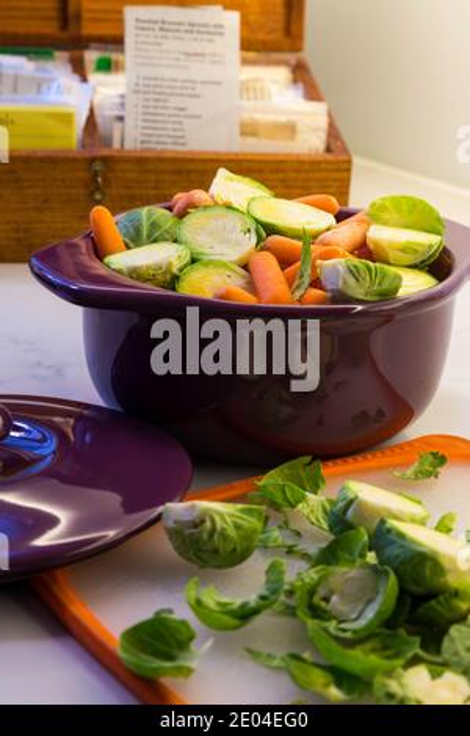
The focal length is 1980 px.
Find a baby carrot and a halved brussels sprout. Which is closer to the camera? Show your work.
Baby carrot: at (345, 237), depth ≈ 99.3 cm
Halved brussels sprout: at (213, 531), depth ≈ 84.5 cm
Depths: 84.5 < 99.3
Closer: halved brussels sprout
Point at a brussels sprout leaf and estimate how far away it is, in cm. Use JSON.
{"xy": [235, 608], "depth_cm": 81.4}
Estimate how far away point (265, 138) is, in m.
1.403
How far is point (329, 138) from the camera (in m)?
1.396
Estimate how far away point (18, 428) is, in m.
0.942
